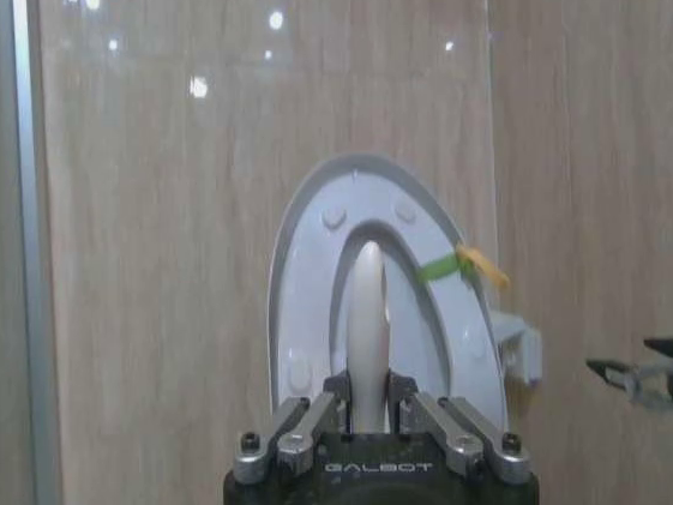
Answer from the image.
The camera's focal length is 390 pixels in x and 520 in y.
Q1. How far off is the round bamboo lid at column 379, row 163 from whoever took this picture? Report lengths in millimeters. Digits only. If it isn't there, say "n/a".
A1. n/a

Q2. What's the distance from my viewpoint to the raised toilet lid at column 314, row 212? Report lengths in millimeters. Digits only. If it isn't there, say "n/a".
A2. 674

